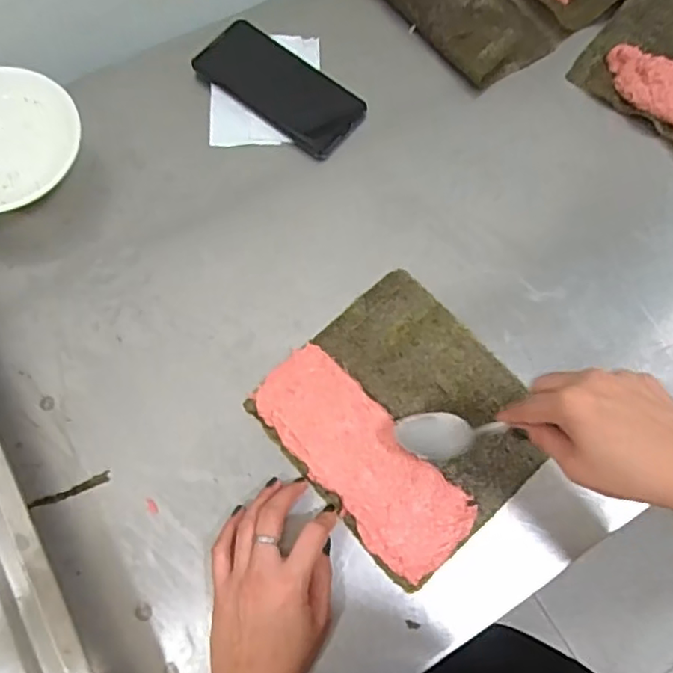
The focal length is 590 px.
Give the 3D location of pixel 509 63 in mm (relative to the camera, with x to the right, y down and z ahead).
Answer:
(175, -275, 598)

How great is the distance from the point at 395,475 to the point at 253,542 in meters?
0.12

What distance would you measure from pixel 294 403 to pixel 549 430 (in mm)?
199

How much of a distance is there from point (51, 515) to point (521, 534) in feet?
1.18

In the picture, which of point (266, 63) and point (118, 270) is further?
point (266, 63)

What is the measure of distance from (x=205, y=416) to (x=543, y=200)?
366 mm

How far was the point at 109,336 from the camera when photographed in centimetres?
49.4

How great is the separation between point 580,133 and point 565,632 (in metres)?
0.98

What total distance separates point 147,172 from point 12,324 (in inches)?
7.04

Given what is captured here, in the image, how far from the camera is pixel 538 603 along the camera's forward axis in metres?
1.14

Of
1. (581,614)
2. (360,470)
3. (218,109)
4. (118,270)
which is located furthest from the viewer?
(581,614)

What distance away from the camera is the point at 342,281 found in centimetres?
51.7

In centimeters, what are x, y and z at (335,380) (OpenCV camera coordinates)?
(-0.1, 3.5, 47.9)

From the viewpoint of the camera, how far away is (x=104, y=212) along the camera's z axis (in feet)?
1.75

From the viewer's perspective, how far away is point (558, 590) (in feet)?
3.85

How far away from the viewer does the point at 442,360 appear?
499mm

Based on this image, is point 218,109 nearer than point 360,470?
No

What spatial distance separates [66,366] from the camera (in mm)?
481

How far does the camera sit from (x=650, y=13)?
629 mm

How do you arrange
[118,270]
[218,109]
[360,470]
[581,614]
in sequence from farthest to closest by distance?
[581,614], [218,109], [118,270], [360,470]

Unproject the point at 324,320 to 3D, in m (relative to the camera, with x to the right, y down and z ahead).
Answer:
(-0.010, -0.014, 0.505)

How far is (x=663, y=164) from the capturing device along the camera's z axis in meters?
0.57

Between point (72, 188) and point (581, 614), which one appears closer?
point (72, 188)
